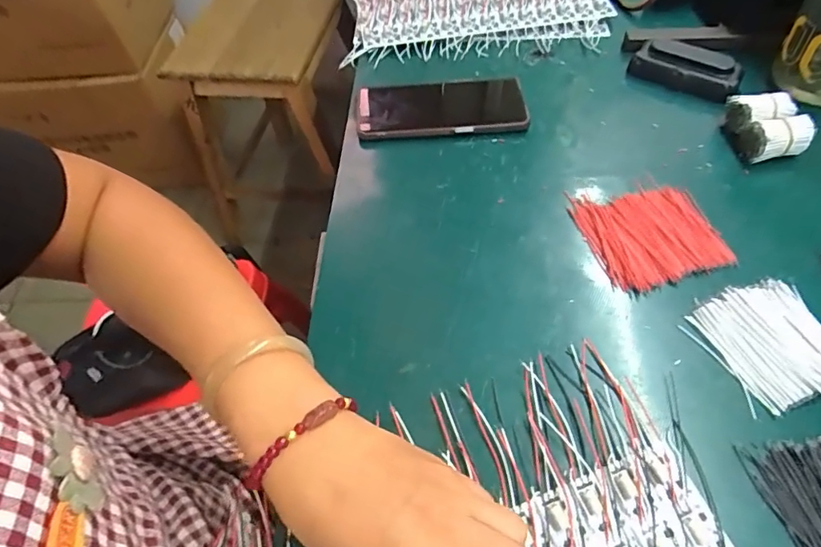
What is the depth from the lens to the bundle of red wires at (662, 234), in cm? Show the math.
Edge pixels: (569, 199), (735, 263)
Actual size parallel to the image plane ≈ 14.4 cm
Size in the image = √((735 − 569)² + (263 − 199)²) = 178 px
Focal length ≈ 500 px
Distance = focal length × actual size / size in the image = 500 × 14.4 / 178 = 40.4 cm
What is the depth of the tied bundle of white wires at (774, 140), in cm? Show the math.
Edge pixels: (732, 146), (816, 129)
Actual size parallel to the image plane ≈ 7.6 cm
Size in the image = √((816 − 732)² + (146 − 129)²) = 86 px
Distance = focal length × actual size / size in the image = 500 × 7.6 / 86 = 44.2 cm
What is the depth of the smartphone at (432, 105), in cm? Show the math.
Edge pixels: (356, 115), (526, 106)
Actual size parallel to the image plane ≈ 16.6 cm
Size in the image = √((526 − 356)² + (115 − 106)²) = 170 px
Distance = focal length × actual size / size in the image = 500 × 16.6 / 170 = 48.8 cm
